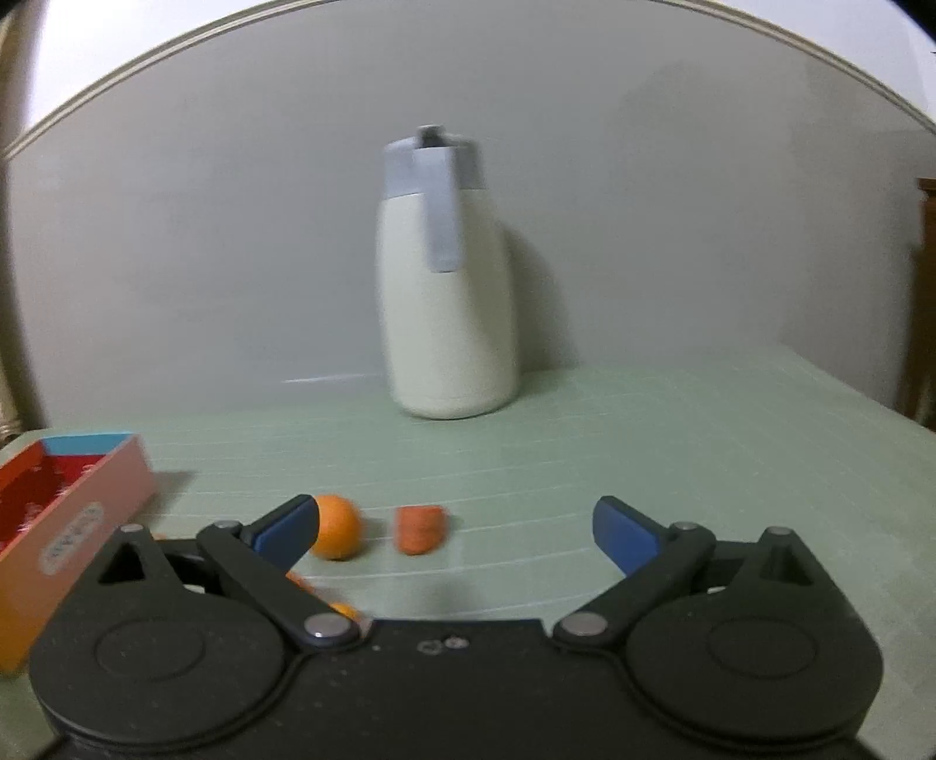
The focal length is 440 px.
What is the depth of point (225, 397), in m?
0.535
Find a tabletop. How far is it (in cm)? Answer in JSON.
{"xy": [673, 445], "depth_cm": 31.8}
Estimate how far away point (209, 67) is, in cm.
38.5
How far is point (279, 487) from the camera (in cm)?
31.8
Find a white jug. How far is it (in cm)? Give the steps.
Pixel: (451, 328)
Endpoints: (377, 280), (509, 263)
Apparent span = √((509 - 377)² + (280 - 263)²) = 133 px
True span ≈ 12.5 cm
Depth = focal length · true span / apparent span = 440 · 12.5 / 133 = 41.4 cm
